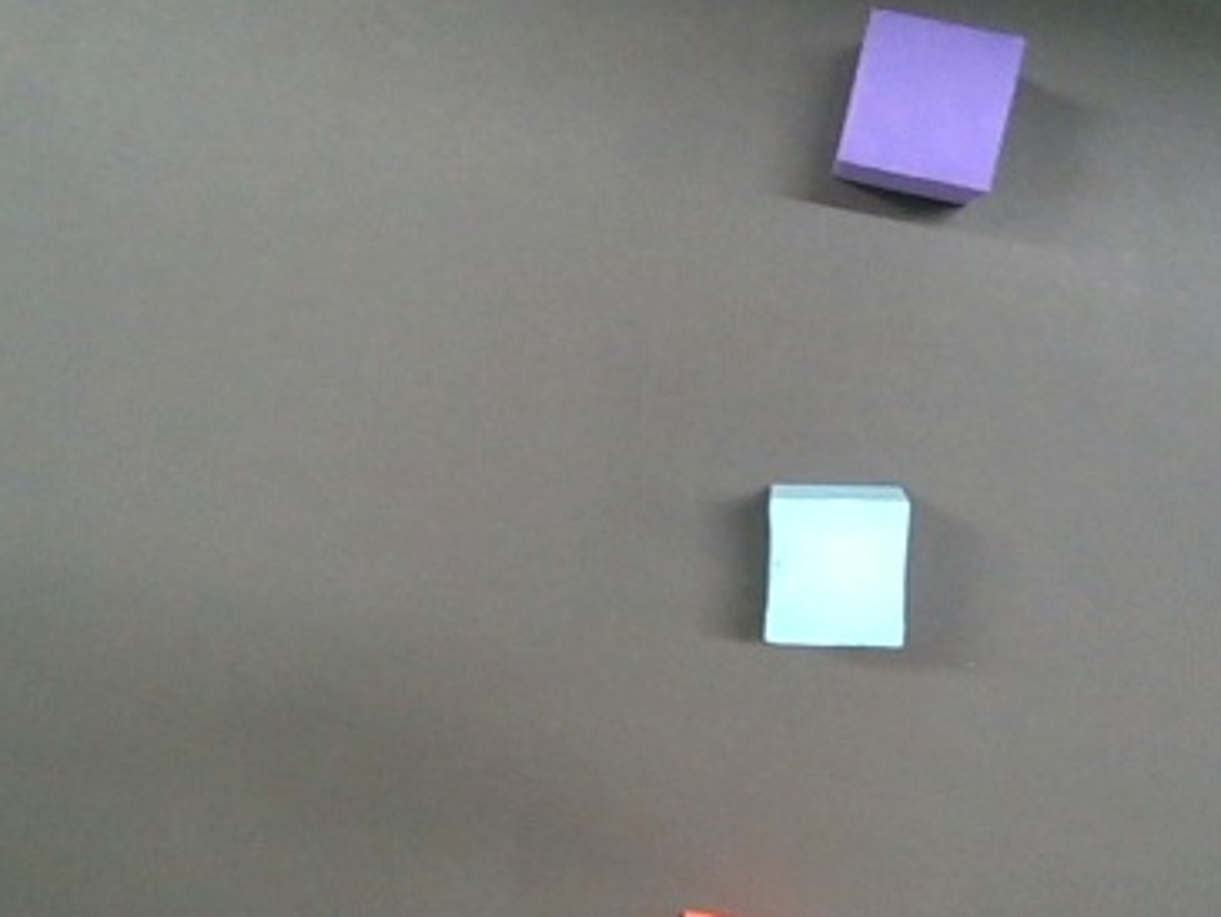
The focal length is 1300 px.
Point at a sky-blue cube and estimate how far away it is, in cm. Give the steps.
Position in the image: (837, 537)
Opposite edges: (834, 644), (839, 486)
Apparent size = √((839 − 834)² + (644 − 486)²) = 158 px
Actual size ≈ 6.7 cm
Depth = focal length × actual size / apparent size = 1300 × 6.7 / 158 = 55.1 cm
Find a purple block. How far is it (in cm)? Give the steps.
Position in the image: (928, 112)
Opposite edges: (910, 191), (949, 25)
Apparent size = √((949 − 910)² + (191 − 25)²) = 171 px
Actual size ≈ 6.5 cm
Depth = focal length × actual size / apparent size = 1300 × 6.5 / 171 = 49.4 cm
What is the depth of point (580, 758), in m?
0.633
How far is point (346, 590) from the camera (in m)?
0.631
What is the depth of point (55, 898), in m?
0.674
